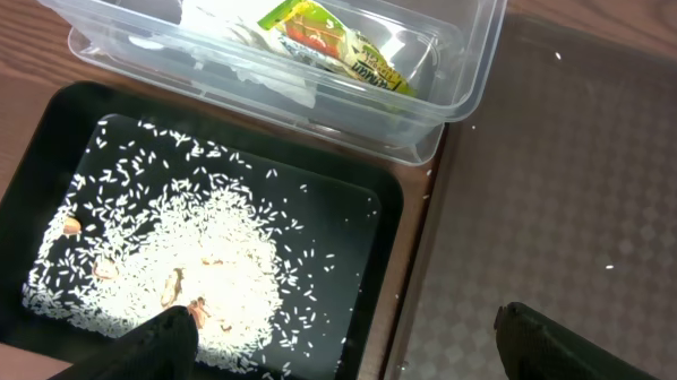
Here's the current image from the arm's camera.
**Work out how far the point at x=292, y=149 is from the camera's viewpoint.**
30.5 centimeters

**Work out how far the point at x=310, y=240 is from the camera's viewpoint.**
29.9 centimeters

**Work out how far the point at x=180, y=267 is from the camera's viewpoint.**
29.0 centimeters

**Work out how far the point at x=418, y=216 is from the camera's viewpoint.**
30.6 centimeters

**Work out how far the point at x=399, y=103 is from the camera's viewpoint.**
21.8 centimeters

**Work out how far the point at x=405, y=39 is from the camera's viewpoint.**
33.5 centimeters

